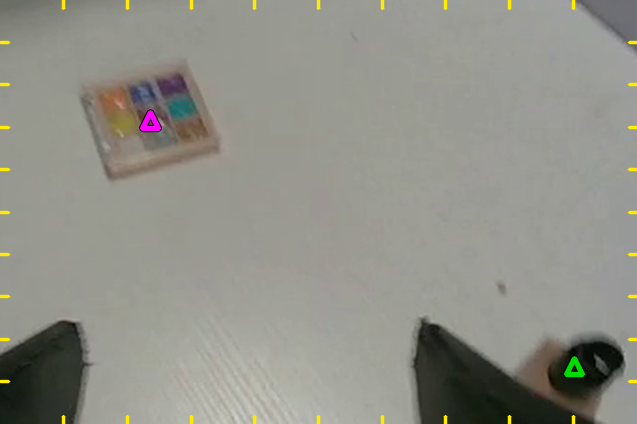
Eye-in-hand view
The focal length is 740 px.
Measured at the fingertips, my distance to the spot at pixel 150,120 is 33.8 cm.
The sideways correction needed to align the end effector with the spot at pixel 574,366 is 13.1 cm right.
